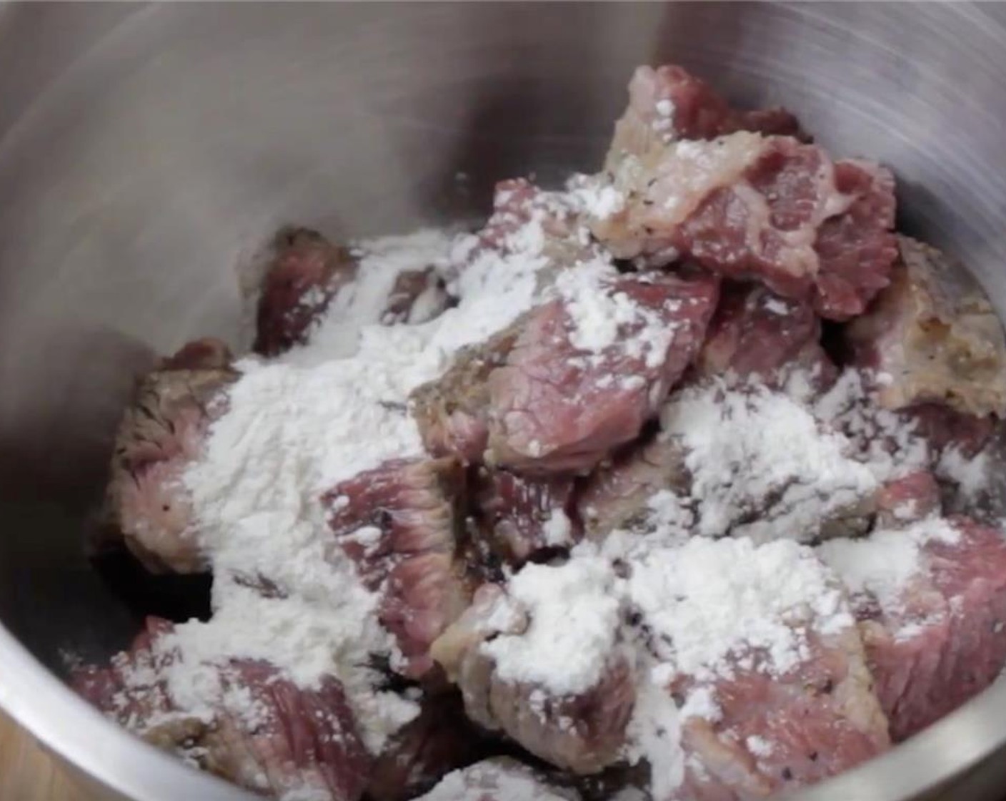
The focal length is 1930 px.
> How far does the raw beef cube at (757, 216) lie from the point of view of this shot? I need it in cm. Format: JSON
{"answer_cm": 33.2}
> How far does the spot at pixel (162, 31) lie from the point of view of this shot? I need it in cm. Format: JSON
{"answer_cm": 35.9}
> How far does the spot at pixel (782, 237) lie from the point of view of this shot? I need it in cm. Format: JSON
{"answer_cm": 33.2}
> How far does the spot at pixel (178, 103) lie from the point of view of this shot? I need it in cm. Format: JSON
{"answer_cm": 36.8}
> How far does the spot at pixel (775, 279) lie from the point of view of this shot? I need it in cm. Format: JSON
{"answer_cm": 33.3}
